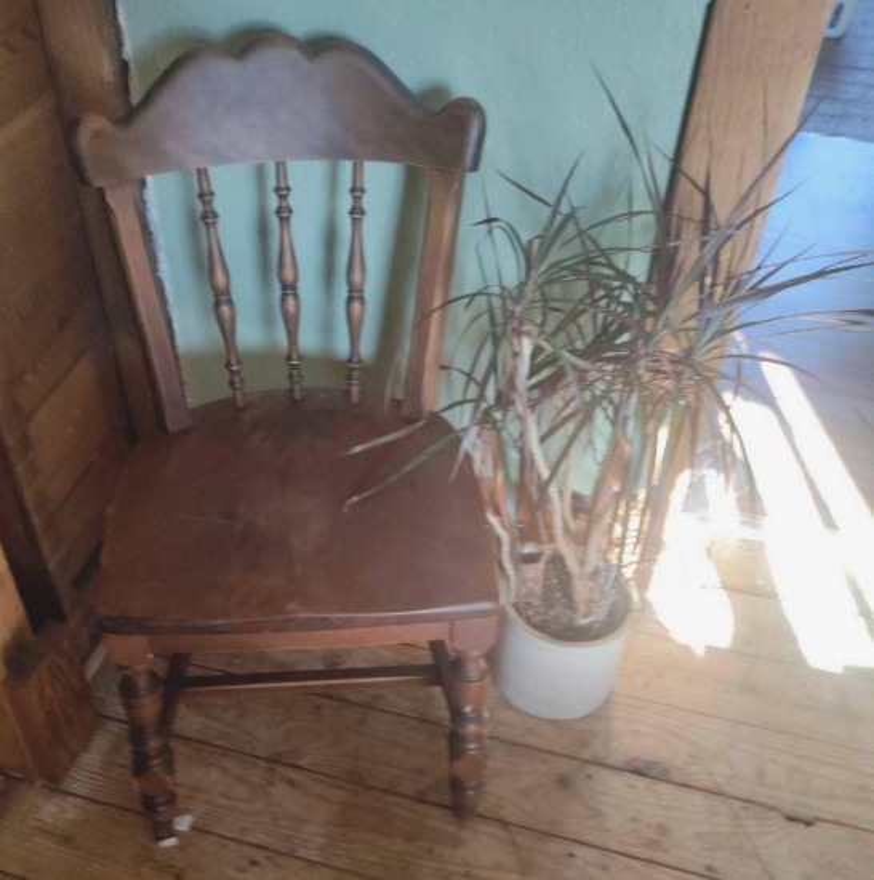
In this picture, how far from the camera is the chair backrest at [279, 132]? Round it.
Depth: 1.52 m.
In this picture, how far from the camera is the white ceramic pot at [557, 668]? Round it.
Depth: 1.71 m.
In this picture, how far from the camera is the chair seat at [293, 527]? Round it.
Depth: 1.48 m.
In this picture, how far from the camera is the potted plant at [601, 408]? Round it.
Depth: 1.59 m.
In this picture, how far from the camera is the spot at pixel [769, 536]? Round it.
Depth: 2.07 m.
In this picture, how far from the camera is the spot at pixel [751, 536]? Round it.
Depth: 2.07 m.
